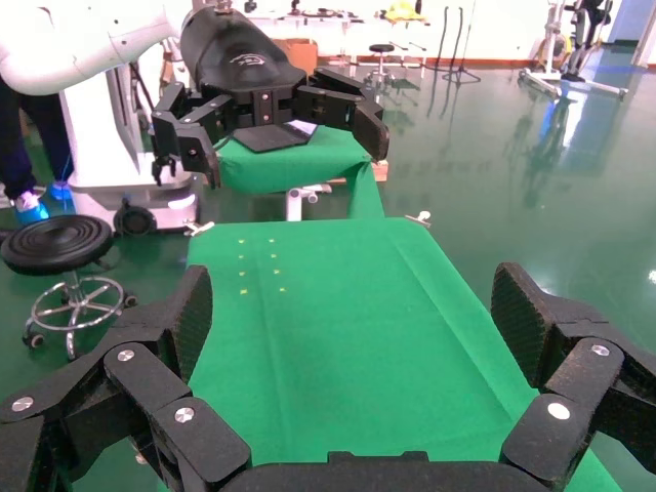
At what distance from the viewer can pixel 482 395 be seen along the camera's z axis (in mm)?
651

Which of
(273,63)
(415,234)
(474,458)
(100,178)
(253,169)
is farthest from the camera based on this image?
(100,178)

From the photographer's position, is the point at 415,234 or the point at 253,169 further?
the point at 253,169

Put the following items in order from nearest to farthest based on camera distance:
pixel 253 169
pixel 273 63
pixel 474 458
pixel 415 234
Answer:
pixel 273 63 < pixel 474 458 < pixel 415 234 < pixel 253 169

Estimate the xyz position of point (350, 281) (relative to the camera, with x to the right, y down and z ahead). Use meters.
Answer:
(0.043, 0.070, 0.886)

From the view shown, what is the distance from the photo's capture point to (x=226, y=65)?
31.2cm

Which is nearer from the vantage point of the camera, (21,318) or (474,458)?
(474,458)

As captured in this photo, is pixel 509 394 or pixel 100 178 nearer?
pixel 509 394

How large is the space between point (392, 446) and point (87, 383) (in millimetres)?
556

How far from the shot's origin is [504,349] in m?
0.727

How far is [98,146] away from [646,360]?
7.024 ft

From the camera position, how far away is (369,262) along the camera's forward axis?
940 millimetres

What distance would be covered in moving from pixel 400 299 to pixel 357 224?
0.930ft

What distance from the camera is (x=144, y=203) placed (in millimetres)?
2046

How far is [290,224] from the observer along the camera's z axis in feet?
3.531

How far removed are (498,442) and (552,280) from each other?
4.754 feet

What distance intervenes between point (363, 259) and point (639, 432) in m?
0.855

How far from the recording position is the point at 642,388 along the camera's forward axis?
9.6 cm

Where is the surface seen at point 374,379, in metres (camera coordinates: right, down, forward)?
(0.071, 0.203, 0.677)

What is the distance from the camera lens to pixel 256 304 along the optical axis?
2.717 ft

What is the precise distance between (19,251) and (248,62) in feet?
4.098

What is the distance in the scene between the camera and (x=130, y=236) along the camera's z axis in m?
2.043

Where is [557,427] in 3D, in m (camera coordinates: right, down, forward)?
(0.040, 0.032, 0.077)
